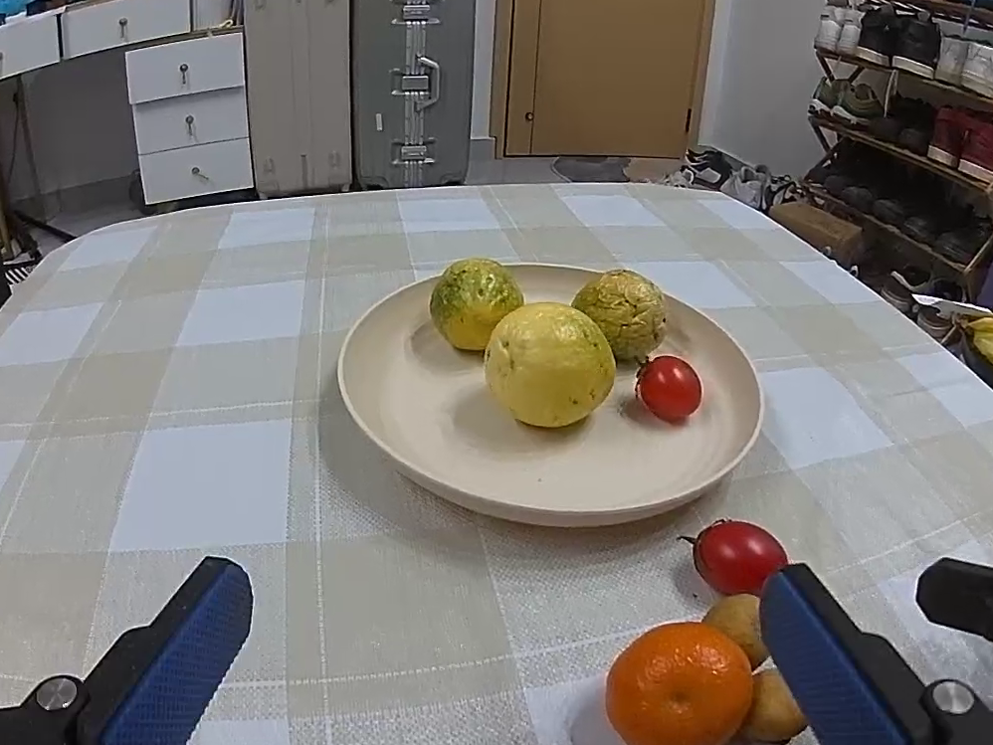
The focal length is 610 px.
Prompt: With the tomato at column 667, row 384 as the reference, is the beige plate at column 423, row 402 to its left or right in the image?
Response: Left

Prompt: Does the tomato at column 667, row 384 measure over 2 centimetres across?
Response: Yes

